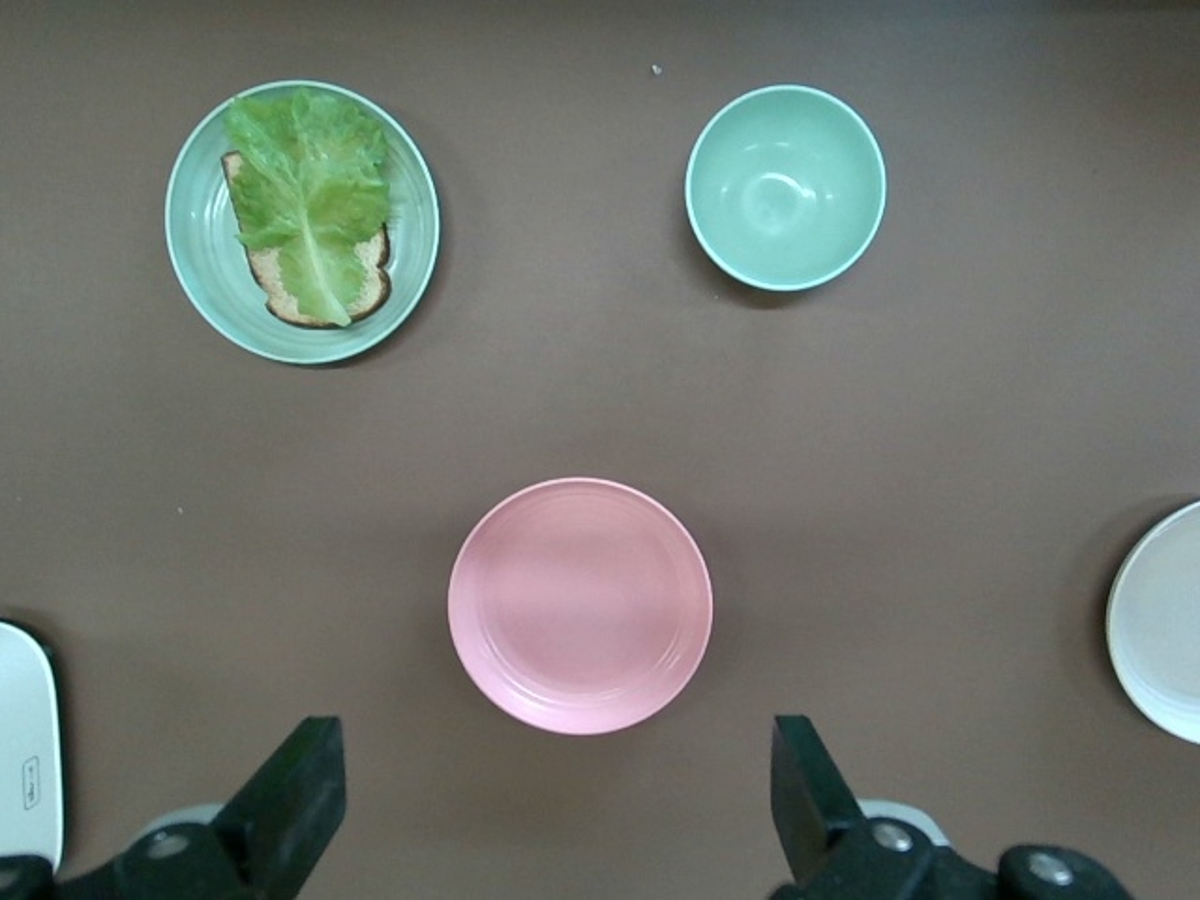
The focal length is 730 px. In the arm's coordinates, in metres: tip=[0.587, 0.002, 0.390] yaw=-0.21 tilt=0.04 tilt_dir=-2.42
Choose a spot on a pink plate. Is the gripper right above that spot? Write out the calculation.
Pink plate: pixel (580, 604)
Spot straight below the gripper: (605, 480)
Offset right in the picture ≈ -0.022 m
Offset up in the picture ≈ -0.098 m
Picture right, in the arm's axes = (cos(yaw), sin(yaw)) = (cos(-0.21), sin(-0.21)) = (0.978, -0.208)
Picture up, in the arm's axes = (-sin(yaw), cos(yaw)) = (0.208, 0.978)
Move = offset right × picture right + offset up × picture up = -0.022 × (0.978, -0.208) + (-0.098) × (0.208, 0.978) = (-0.042, -0.091) m
Goal = tip + move = (0.587, 0.002) + (-0.042, -0.091) = (0.545, -0.089) m
Distance to move = √((-0.042)² + (-0.091)²) = 0.100 m
Lined up (within 0.02 m)? 0.100 ≥ 0.02, so no
